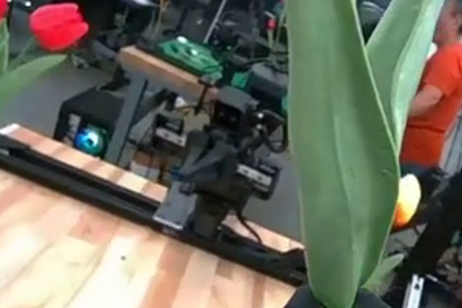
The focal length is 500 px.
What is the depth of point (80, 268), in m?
0.655
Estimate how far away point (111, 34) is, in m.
4.213
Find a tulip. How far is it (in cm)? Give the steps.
Position in the image: (59, 26)
Edges: (34, 36), (80, 14)
Span in the image = sqrt((80 - 34)**2 + (36 - 14)**2) = 51 px
True span ~ 4.4 cm
Distance from the camera = focal length * true span / span in the image = 500 * 4.4 / 51 = 43.1 cm
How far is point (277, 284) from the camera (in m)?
0.854
